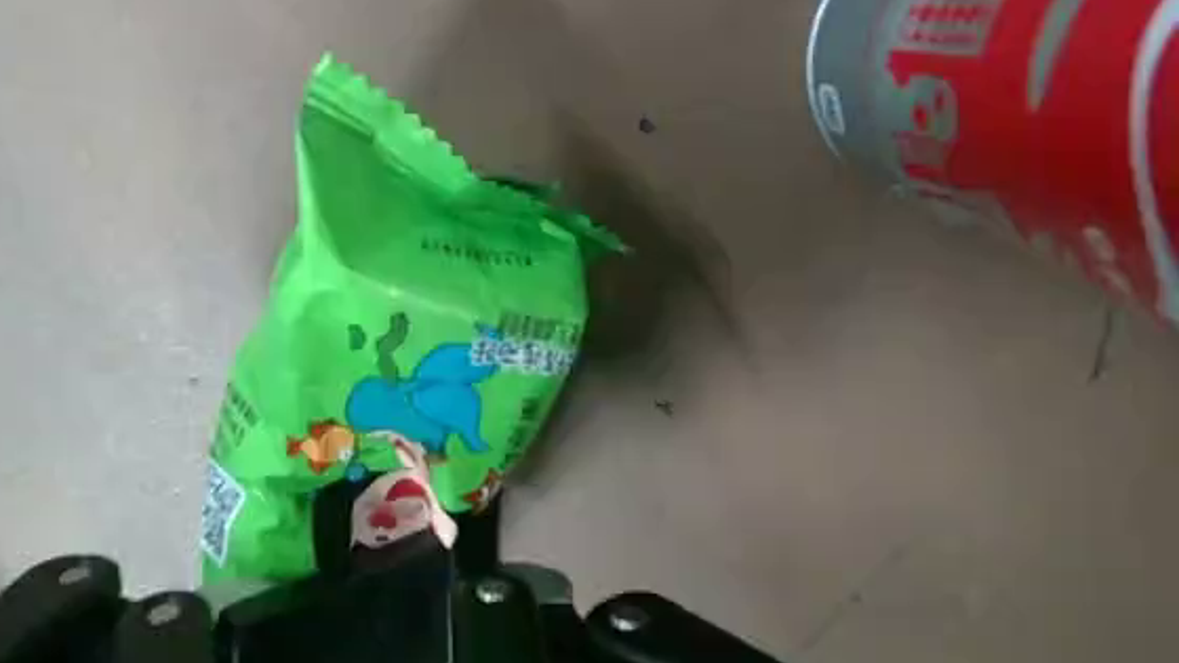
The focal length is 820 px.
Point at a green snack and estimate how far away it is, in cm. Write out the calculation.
Location: (407, 356)
Opposite edges: (258, 324), (527, 449)
Apparent size = √((527 - 258)² + (449 - 324)²) = 297 px
True size ≈ 4.7 cm
Distance from the camera = focal length × true size / apparent size = 820 × 4.7 / 297 = 13.0 cm
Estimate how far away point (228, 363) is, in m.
0.17
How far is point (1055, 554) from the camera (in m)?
0.17
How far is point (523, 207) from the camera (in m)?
0.13
